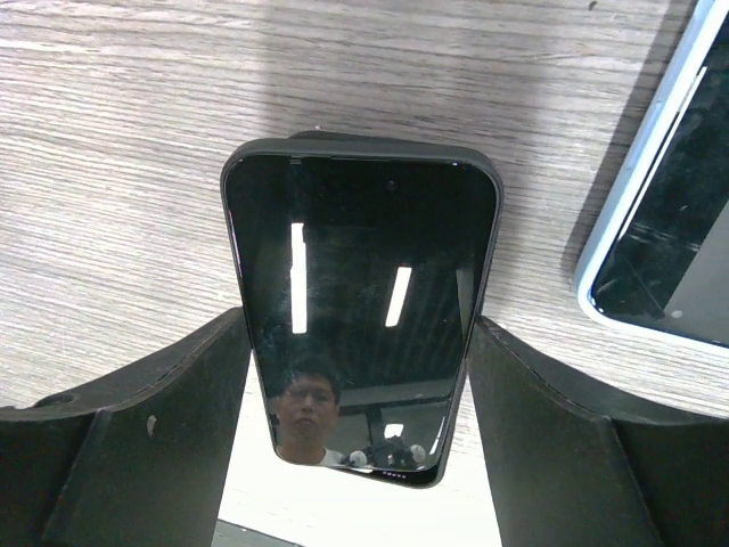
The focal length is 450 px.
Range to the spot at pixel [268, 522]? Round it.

27 centimetres

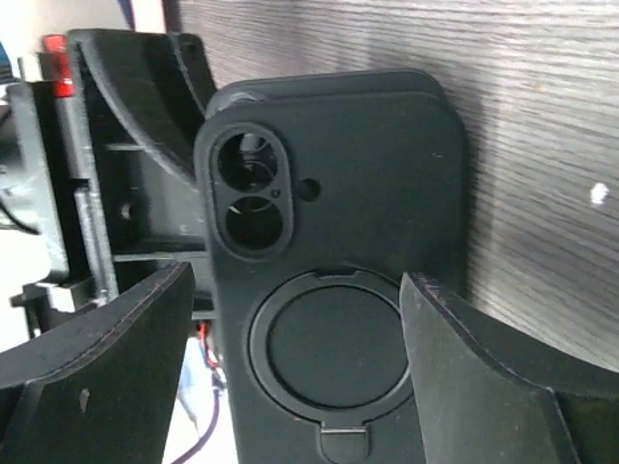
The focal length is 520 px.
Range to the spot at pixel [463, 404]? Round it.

9 centimetres

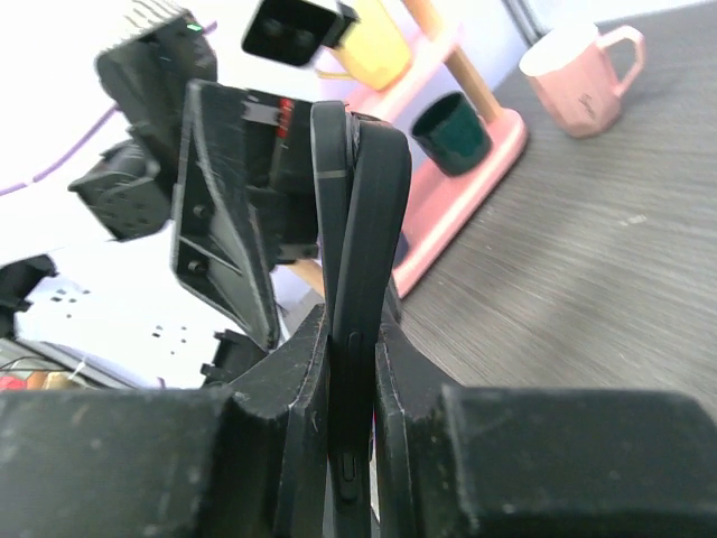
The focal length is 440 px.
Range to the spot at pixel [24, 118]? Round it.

64 centimetres

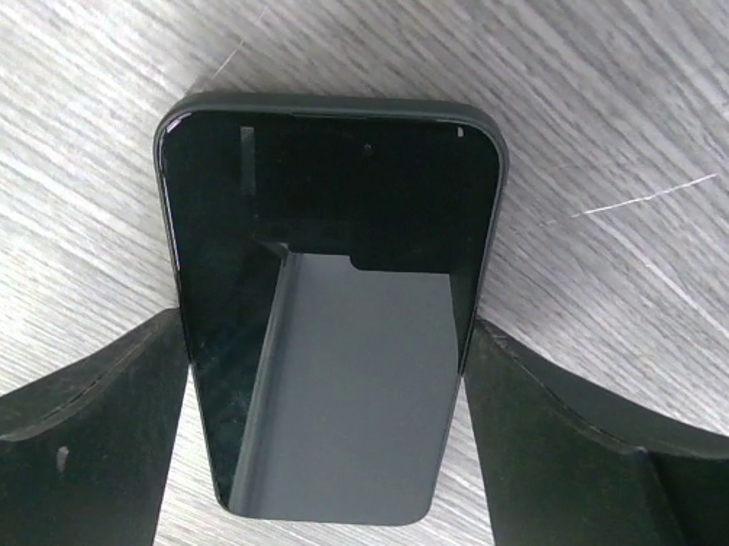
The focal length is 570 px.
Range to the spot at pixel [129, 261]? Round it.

14 centimetres

